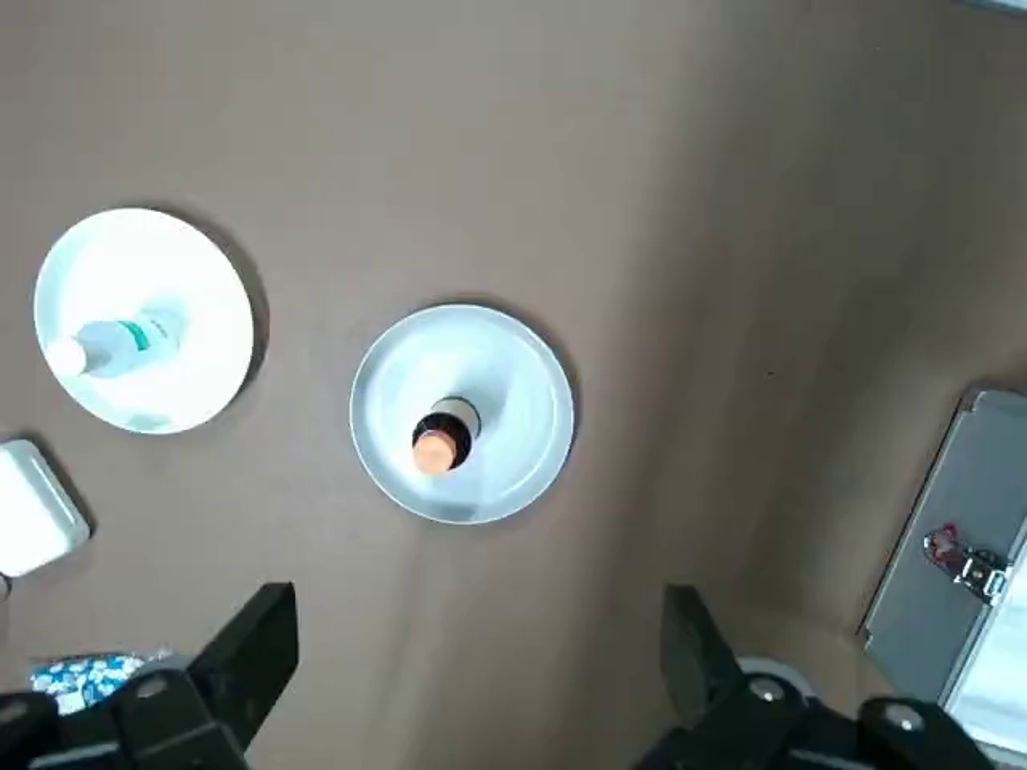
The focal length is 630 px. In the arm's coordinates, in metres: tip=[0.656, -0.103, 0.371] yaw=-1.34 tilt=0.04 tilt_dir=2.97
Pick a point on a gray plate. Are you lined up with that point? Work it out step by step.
Gray plate: pixel (517, 355)
Where the gripper would land: (521, 382)
Gap right in the picture ≈ -0.003 m
Gap up in the picture ≈ 0.023 m
Picture right, in the arm's axes = (cos(yaw), sin(yaw)) = (cos(-1.34), sin(-1.34)) = (0.229, -0.973)
Picture up, in the arm's axes = (-sin(yaw), cos(yaw)) = (0.973, 0.229)
Move = gap right × picture right + gap up × picture up = -0.003 × (0.229, -0.973) + 0.023 × (0.973, 0.229) = (0.022, 0.008) m
New position = tip + move = (0.656, -0.103) + (0.022, 0.008) = (0.678, -0.095) m
Length of the move = √(0.022² + 0.008²) = 0.023 m
Lined up (within 0.02 m)? 0.023 ≥ 0.02, so no
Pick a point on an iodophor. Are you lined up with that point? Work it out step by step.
Iodophor: pixel (448, 435)
Where the gripper would land: (521, 382)
Gap right in the picture ≈ -0.049 m
Gap up in the picture ≈ -0.024 m
Picture right, in the arm's axes = (cos(yaw), sin(yaw)) = (cos(-1.34), sin(-1.34)) = (0.229, -0.973)
Picture up, in the arm's axes = (-sin(yaw), cos(yaw)) = (0.973, 0.229)
Move = gap right × picture right + gap up × picture up = -0.049 × (0.229, -0.973) + (-0.024) × (0.973, 0.229) = (-0.035, 0.042) m
New position = tip + move = (0.656, -0.103) + (-0.035, 0.042) = (0.621, -0.061) m
Length of the move = √((-0.035)² + 0.042²) = 0.055 m
Lined up (within 0.02 m)? 0.055 ≥ 0.02, so no
